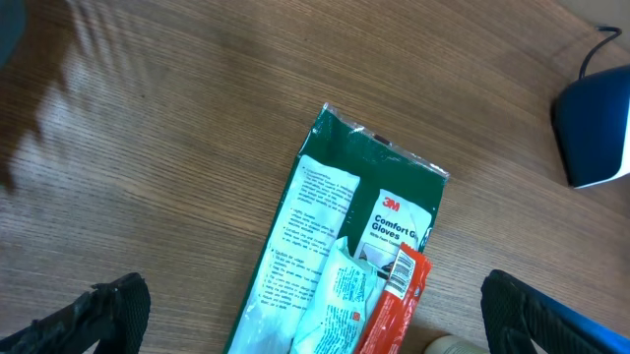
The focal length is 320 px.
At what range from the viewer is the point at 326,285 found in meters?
0.221

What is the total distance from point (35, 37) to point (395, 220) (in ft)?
0.959

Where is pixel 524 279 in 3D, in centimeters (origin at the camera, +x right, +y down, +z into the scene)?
(21.4, 10.5, 32.7)

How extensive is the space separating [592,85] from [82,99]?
45.5 centimetres

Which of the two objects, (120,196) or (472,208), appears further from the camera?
(472,208)

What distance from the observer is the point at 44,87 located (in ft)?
0.697

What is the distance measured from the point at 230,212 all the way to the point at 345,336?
0.119 metres

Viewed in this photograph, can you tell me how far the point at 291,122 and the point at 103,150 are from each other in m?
0.138

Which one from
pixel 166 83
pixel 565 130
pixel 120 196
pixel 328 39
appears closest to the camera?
pixel 120 196

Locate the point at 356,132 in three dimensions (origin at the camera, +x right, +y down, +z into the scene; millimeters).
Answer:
(34, -39, 271)

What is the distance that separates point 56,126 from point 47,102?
1.7 cm

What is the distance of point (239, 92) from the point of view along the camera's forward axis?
25.6cm

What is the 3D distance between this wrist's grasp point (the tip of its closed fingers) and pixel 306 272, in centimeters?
14.5

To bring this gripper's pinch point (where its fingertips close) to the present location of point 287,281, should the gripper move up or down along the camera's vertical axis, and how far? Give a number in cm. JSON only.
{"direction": "down", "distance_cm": 4.2}

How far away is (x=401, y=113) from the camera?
11.96 inches

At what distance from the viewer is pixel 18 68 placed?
0.686ft

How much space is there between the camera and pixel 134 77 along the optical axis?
23.2 cm

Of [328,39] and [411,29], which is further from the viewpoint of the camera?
[411,29]

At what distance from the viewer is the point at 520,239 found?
332 millimetres

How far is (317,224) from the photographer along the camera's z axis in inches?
9.65

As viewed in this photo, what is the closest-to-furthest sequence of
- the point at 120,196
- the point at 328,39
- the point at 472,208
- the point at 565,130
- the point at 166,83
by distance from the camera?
the point at 120,196 < the point at 166,83 < the point at 328,39 < the point at 472,208 < the point at 565,130

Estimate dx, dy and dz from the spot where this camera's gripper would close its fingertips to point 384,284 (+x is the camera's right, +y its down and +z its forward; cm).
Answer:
(4.9, 4.2, 13.0)

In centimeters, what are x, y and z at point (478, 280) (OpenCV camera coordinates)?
(15.7, 10.0, 30.8)

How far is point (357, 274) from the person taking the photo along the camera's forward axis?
0.736ft

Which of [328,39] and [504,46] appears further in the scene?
[504,46]

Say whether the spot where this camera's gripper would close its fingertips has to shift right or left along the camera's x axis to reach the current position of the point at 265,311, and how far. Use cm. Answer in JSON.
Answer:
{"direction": "left", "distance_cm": 3.5}
